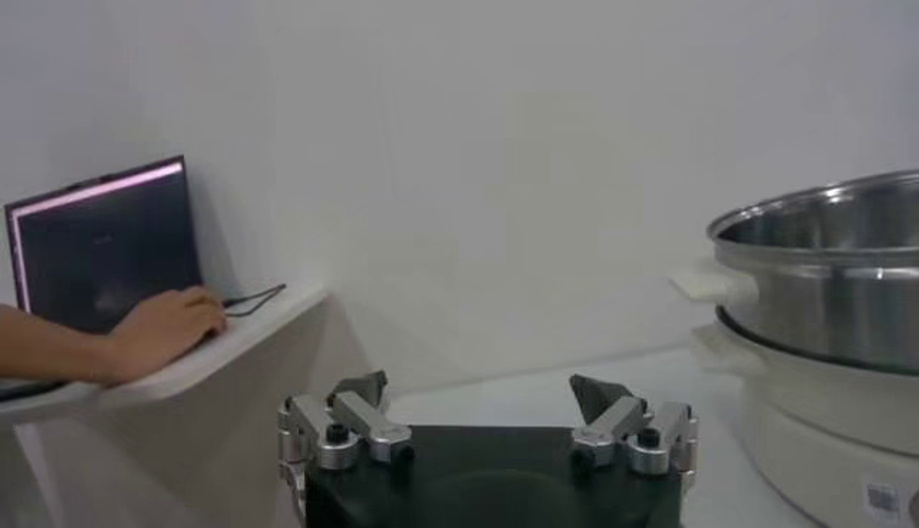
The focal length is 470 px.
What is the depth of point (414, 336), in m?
0.749
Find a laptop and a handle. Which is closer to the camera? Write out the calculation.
Laptop: pixel (104, 250), depth ≈ 75.2 cm
Handle: pixel (710, 283), depth ≈ 35.8 cm
Depths: 35.8 < 75.2
Closer to the camera: handle
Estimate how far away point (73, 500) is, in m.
0.944
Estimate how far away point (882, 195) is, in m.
0.446
